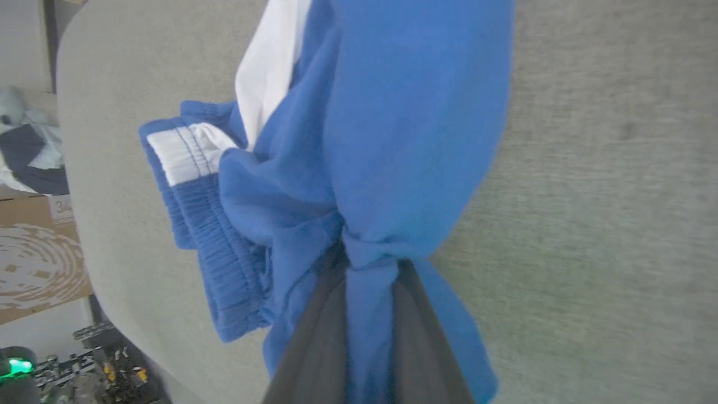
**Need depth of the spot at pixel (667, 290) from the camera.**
~0.092 metres

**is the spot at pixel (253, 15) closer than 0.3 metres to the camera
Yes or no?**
yes

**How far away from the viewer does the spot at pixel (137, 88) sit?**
~0.238 metres

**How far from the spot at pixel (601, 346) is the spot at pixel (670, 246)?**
~0.045 metres

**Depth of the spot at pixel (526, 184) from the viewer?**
~0.109 metres

